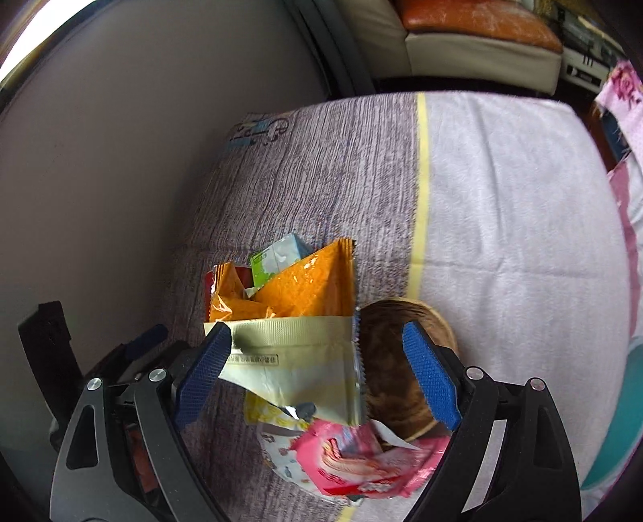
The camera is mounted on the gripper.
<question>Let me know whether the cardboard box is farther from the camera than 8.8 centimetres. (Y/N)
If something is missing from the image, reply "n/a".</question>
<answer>n/a</answer>
<question>Which is closer to where the photo was taken from, the surface at (348, 181) or the surface at (459, 312)?</question>
<answer>the surface at (459, 312)</answer>
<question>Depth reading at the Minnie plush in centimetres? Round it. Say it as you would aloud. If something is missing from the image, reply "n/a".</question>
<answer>n/a</answer>
<question>For the surface at (429, 311) and the surface at (318, 182), which is farther from the camera?</question>
<answer>the surface at (318, 182)</answer>
